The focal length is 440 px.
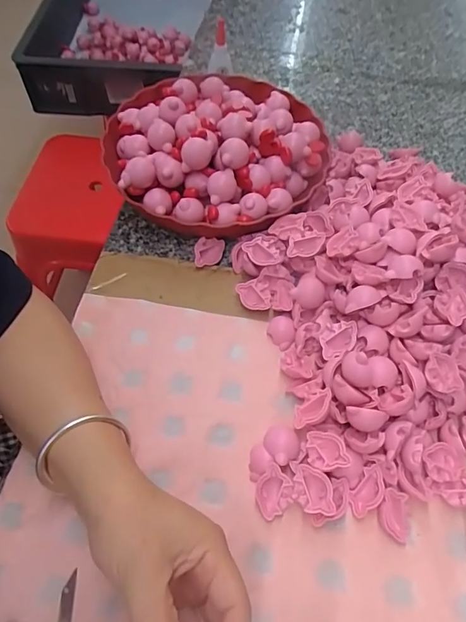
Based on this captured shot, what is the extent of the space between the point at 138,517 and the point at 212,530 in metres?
0.043

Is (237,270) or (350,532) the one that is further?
(237,270)

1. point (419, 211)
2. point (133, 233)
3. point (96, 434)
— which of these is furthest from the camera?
point (133, 233)

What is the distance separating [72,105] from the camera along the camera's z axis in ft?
2.924

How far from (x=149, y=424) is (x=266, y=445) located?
0.096 meters

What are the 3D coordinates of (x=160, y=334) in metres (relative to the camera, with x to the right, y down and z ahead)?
(-0.065, 0.021, 0.397)

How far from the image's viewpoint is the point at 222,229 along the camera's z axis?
0.426m

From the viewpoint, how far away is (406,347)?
0.350 meters

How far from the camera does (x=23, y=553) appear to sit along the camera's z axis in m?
0.311

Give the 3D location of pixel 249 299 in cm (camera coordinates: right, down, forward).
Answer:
(1.6, -1.0, 42.0)

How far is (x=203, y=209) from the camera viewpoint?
17.22 inches

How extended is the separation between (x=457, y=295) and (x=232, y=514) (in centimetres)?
24.9

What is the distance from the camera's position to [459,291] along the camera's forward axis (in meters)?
0.365

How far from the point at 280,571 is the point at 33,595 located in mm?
168

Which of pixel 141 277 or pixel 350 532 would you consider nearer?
pixel 350 532

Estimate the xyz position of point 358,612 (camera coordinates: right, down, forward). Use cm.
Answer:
(8.6, 20.6, 30.4)

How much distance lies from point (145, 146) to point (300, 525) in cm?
38.5

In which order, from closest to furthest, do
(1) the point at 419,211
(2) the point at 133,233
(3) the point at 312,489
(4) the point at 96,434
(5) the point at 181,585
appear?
(5) the point at 181,585 → (4) the point at 96,434 → (3) the point at 312,489 → (1) the point at 419,211 → (2) the point at 133,233

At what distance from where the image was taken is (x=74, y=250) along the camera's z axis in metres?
0.805

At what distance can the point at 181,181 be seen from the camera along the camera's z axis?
43.6 centimetres

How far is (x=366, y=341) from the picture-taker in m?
0.362

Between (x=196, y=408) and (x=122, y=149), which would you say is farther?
(x=122, y=149)

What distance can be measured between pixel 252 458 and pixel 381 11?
731 mm
